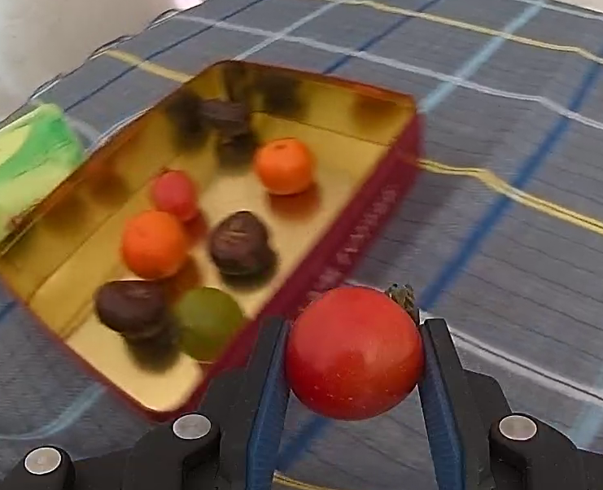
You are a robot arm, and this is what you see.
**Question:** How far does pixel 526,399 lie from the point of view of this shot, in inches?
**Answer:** 8.2 in.

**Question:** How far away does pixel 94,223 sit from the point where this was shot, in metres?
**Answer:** 0.330 m.

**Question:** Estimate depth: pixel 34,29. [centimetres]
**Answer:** 89.3 cm.

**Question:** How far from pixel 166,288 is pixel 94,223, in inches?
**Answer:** 3.3 in.

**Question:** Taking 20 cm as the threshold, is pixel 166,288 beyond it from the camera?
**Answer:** Yes.

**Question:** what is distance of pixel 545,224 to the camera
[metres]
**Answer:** 0.274 m.

